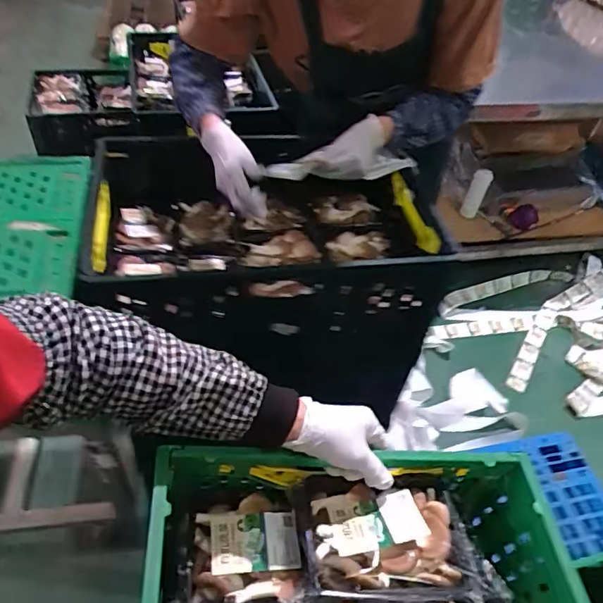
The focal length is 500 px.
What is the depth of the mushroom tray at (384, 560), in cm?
49.7
